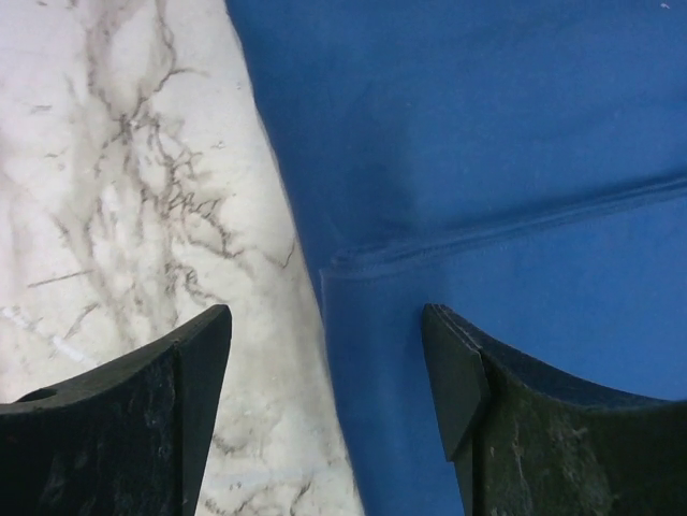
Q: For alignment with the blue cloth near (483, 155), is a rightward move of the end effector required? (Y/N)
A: Y
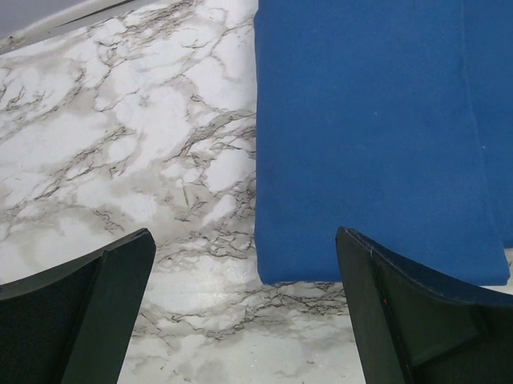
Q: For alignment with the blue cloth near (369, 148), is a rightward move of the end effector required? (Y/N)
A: Y
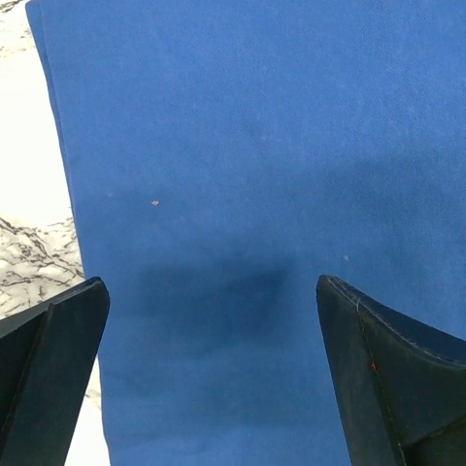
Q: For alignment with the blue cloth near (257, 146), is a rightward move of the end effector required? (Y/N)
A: Y
